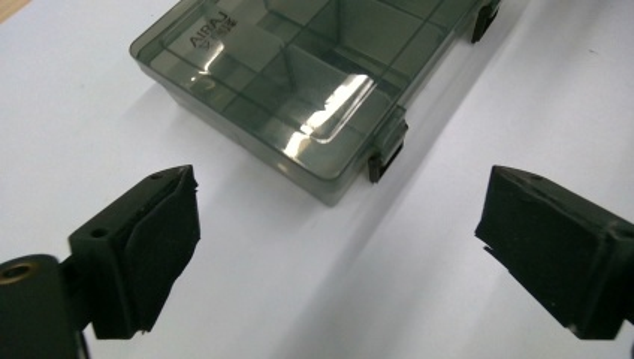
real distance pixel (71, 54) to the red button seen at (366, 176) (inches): Not in view.
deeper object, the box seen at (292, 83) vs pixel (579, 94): pixel (579, 94)
